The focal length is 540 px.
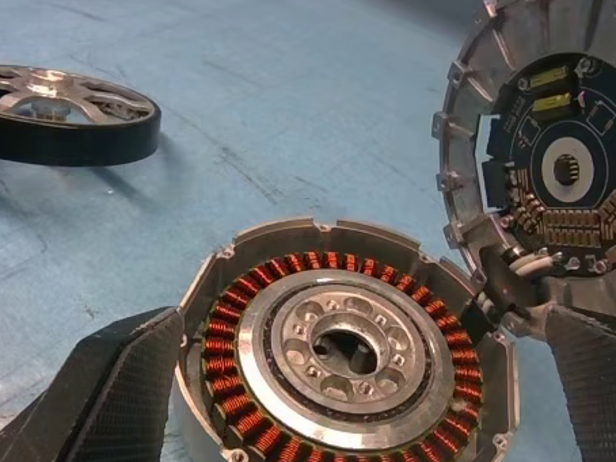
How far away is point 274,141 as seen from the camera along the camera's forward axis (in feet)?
0.98

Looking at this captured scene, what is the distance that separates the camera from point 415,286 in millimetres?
180

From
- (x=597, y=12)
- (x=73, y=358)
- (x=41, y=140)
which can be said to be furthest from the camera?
(x=41, y=140)

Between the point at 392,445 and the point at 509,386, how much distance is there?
0.04 m

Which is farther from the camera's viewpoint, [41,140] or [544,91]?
[41,140]

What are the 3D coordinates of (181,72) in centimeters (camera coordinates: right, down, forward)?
(-7.9, -9.9, 34.0)

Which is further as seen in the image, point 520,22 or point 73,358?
point 520,22

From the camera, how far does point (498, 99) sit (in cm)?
15.0

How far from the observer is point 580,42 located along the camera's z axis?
0.406ft

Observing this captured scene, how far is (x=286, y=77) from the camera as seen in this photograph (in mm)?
361

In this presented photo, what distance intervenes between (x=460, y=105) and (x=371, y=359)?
0.08 m

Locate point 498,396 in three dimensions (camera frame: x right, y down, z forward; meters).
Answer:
(0.054, 0.047, 0.148)

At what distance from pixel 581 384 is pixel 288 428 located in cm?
7.1

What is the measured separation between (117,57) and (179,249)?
0.596 ft

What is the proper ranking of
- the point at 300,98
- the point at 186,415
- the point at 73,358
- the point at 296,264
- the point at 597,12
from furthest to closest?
the point at 300,98, the point at 296,264, the point at 186,415, the point at 597,12, the point at 73,358

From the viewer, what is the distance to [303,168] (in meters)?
0.28

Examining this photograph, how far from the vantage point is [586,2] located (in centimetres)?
11.9

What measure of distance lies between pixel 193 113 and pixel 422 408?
0.22 meters

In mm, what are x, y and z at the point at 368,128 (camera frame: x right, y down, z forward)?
(37, -62, 330)

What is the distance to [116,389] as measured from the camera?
7.0 centimetres

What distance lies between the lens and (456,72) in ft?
0.51

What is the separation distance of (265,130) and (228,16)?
166mm

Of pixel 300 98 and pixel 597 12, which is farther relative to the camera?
pixel 300 98
